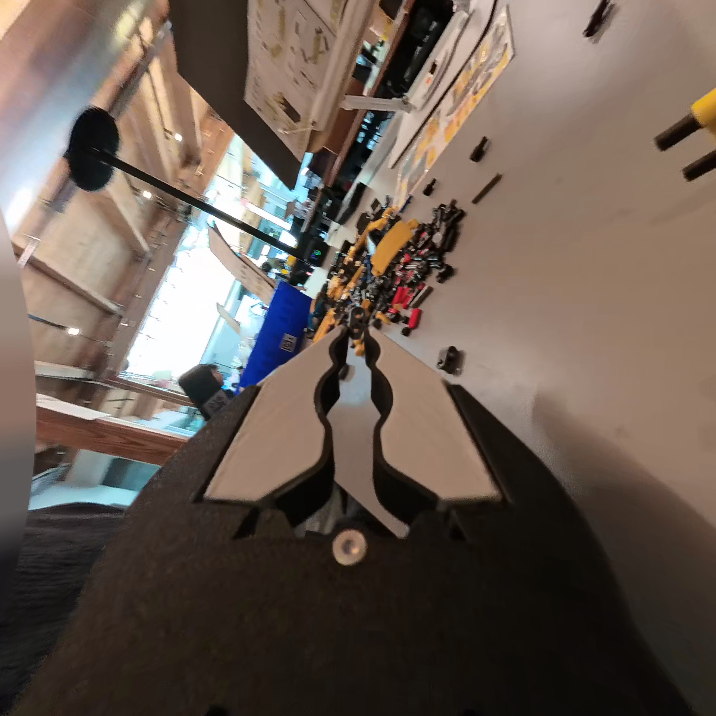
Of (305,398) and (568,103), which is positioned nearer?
(305,398)

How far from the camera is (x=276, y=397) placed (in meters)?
0.091

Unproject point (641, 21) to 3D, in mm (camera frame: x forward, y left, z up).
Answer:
(141, -133, 158)

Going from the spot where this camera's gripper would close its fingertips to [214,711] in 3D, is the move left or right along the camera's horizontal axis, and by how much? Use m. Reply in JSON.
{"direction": "left", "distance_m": 0.018}

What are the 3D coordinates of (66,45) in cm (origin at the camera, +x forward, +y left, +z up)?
(203.8, 197.7, 211.9)

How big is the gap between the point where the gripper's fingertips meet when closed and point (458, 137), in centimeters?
26.9

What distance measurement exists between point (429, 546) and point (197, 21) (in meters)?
0.719

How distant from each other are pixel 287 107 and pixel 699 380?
0.589 m

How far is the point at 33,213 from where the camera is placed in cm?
303.5

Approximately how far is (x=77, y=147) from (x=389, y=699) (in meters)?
2.235

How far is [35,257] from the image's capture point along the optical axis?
10.578 ft

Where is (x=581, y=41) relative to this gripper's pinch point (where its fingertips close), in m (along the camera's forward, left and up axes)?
(0.024, -0.131, 0.172)

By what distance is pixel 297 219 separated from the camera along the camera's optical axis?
195.19 inches

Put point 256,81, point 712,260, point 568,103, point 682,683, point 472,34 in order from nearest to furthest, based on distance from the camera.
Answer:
point 682,683 → point 712,260 → point 568,103 → point 472,34 → point 256,81

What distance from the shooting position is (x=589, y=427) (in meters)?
0.100

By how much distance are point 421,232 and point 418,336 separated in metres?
0.118

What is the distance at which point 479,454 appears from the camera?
74 mm

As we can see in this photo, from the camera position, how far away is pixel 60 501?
403.9cm

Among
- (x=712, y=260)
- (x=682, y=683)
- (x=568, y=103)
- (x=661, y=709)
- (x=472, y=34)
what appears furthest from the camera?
(x=472, y=34)

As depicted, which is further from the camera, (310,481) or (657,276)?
(657,276)

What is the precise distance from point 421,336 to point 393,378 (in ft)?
0.427

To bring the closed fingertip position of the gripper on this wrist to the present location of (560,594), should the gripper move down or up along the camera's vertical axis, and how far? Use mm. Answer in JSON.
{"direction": "down", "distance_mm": 53}

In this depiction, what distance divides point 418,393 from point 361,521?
19.5 centimetres

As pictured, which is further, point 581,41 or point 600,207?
point 581,41

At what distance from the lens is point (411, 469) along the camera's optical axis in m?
0.070

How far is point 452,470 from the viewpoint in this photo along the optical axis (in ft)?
0.229

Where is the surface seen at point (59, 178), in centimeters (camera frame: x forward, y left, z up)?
(313.7, 312.2, 187.1)
